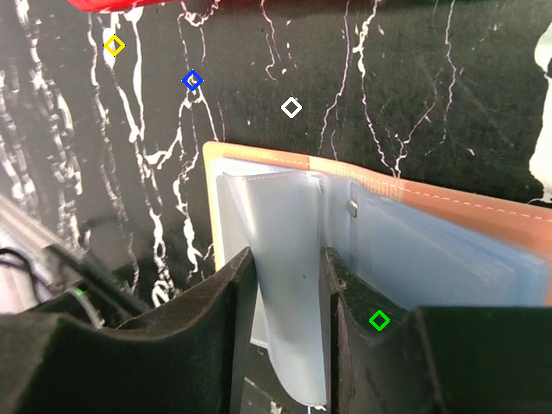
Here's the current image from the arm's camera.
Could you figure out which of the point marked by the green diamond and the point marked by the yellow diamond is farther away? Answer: The point marked by the yellow diamond
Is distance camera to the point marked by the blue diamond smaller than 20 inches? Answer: Yep
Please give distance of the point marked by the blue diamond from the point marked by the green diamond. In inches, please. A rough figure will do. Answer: 6 inches
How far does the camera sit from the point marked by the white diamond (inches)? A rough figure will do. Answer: 6 inches
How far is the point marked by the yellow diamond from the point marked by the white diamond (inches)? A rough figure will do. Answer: 5 inches
